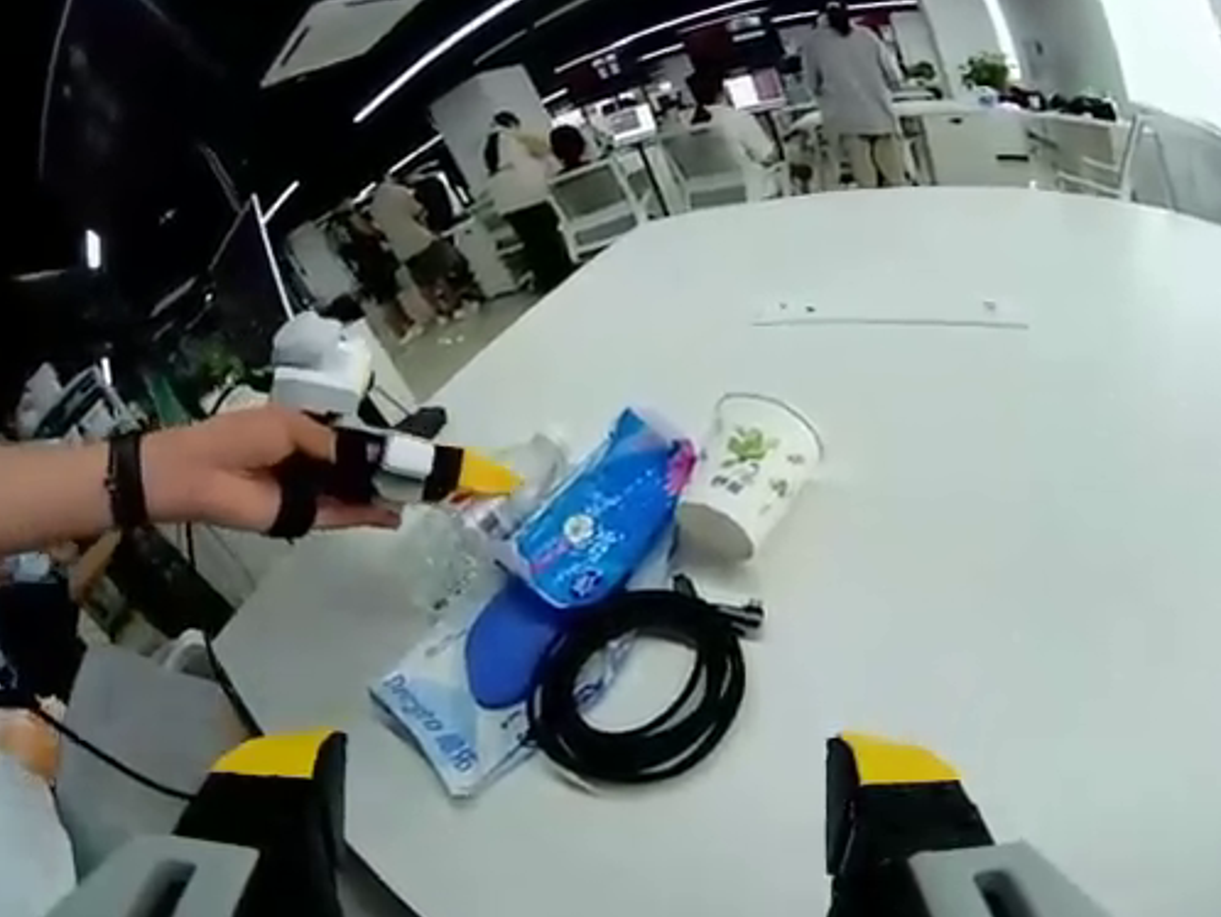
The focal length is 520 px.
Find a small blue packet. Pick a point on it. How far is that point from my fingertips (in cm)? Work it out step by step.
Where the fingertips would meet: at (615, 705), depth ≈ 12.8 cm
Small blue packet: at (594, 528), depth ≈ 32.1 cm
Forward = object depth - fingertip depth = 32.1 - 12.8 = 19.3 cm
Right of the fingertips ≈ 0.2 cm
Down from the fingertips ≈ -3.4 cm
Total distance = √(forward² + right² + down²) = √(19.3² + 0.2² + (-3.4)²) = 19.6 cm
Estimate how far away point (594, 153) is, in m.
2.36
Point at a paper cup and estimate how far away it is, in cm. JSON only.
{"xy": [763, 447], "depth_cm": 27.3}
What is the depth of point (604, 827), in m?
0.21
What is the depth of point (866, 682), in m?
0.20
